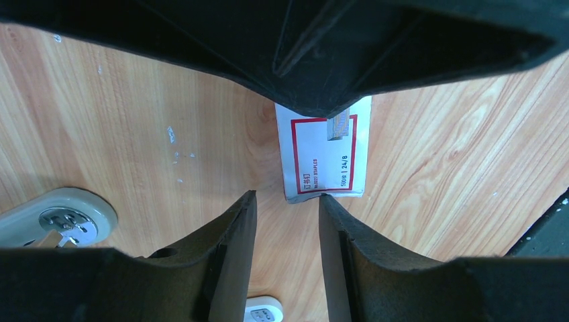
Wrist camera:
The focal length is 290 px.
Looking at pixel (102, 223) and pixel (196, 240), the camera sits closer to pixel (196, 240).
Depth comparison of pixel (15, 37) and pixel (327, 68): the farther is pixel (15, 37).
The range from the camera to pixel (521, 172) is 151 millimetres.
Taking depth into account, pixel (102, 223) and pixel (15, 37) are 94 millimetres apart.
